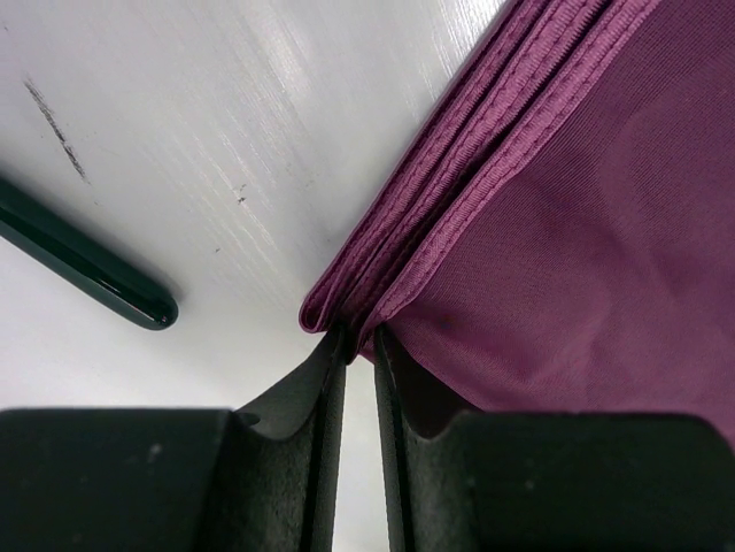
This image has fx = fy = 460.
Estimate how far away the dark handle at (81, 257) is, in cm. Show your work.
Actual size ≈ 1.4 cm
Endpoints: (67, 279), (93, 240)
Size in pixels = sqrt((93 - 67)^2 + (279 - 240)^2) = 47 px
Depth = focal length * actual size / size in pixels = 460 * 1.4 / 47 = 13.7 cm
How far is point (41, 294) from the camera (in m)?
0.152
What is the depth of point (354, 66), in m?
0.099
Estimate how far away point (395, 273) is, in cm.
13.3
